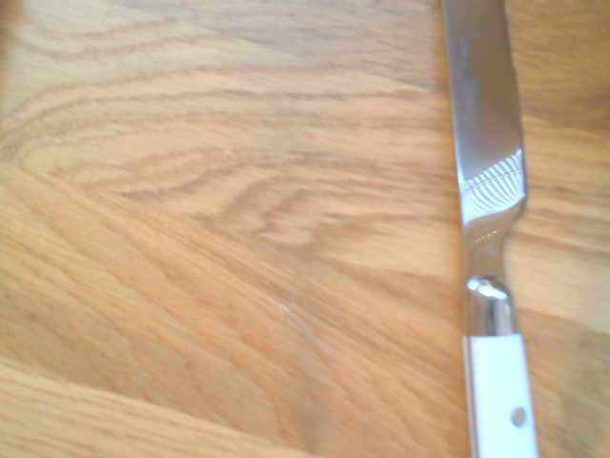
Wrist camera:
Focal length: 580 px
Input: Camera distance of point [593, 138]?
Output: 150 mm
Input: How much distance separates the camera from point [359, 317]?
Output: 151 mm
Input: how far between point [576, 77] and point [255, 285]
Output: 99 mm
